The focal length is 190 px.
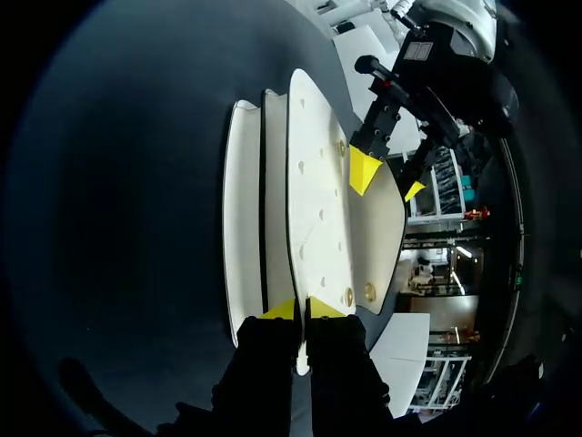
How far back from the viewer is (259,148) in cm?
14.0

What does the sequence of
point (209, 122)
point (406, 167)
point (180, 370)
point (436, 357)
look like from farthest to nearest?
point (436, 357), point (406, 167), point (209, 122), point (180, 370)

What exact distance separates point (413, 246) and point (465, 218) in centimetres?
80.8

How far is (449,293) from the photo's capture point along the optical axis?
2.84m

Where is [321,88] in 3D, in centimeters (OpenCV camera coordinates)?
(3.5, -23.6, 27.0)

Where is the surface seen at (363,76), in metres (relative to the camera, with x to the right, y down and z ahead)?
(0.157, -0.375, 0.359)

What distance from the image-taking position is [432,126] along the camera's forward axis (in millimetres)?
133

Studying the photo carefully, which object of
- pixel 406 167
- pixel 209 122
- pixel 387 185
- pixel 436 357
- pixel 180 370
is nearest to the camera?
pixel 180 370

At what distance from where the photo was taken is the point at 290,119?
0.330 feet

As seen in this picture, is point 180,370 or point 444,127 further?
point 444,127

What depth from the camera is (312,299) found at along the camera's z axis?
10.2 cm

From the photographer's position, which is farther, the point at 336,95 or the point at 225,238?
the point at 336,95

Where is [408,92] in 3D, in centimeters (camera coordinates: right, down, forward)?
(8.7, -10.7, 10.9)

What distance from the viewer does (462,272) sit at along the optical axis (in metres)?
2.74

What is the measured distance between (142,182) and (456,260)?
4.30 m

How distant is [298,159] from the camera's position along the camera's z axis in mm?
106

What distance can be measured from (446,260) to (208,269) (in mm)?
4224

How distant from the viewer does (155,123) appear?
0.270 ft

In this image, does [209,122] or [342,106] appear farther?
[342,106]

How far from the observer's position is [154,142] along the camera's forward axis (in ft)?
0.28

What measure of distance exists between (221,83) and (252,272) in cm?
15.9

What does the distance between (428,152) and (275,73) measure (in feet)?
0.66

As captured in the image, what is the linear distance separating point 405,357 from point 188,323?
452 millimetres
